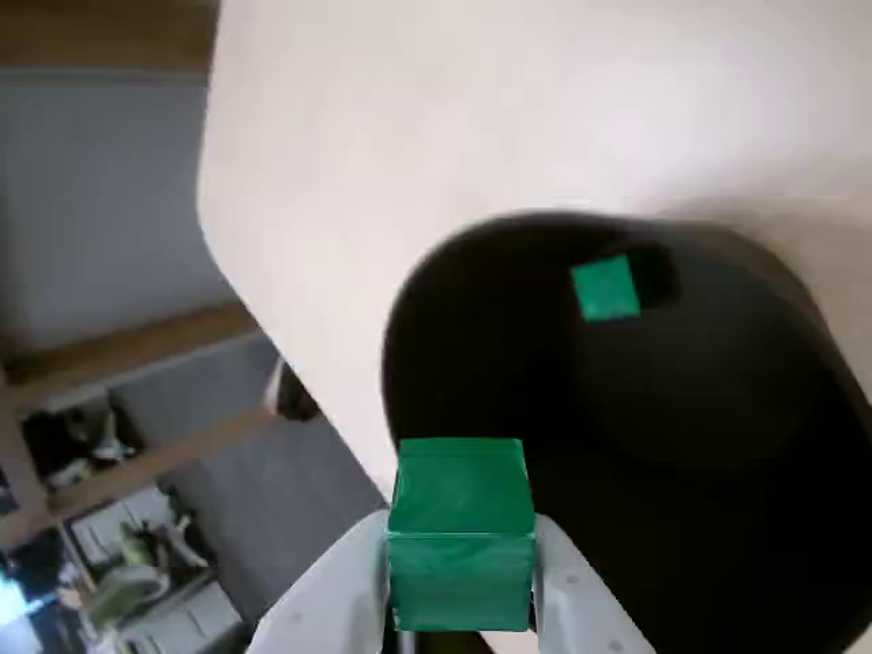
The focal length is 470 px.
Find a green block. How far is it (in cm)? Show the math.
Position in the image: (604, 282)
Endpoints: (599, 262), (612, 318)
Span in pixels = sqrt((612 - 599)^2 + (318 - 262)^2) = 57 px
Real span ≈ 2.3 cm
Depth = focal length * real span / span in pixels = 470 * 2.3 / 57 = 19.0 cm
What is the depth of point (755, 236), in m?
0.16
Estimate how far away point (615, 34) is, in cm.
17.4
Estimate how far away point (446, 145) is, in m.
0.24
